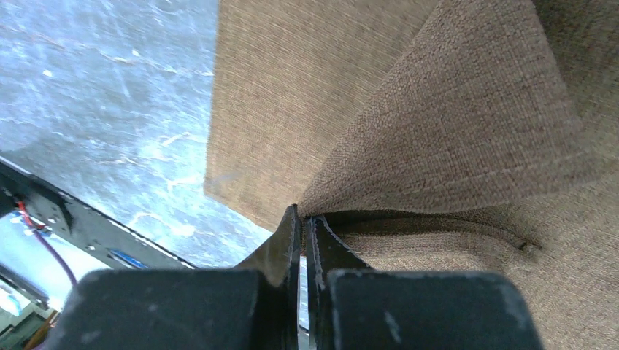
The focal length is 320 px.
Where along the depth axis is the point at <604, 180>, counting from the camera?
0.127 m
I want the one farther from the camera, the point at <192, 93> or the point at <613, 250>.
the point at <192, 93>
i need the depth for the point at <250, 59>
0.162 m
Please estimate how far the point at <613, 250> lies from the point at <574, 18>.
0.104 m
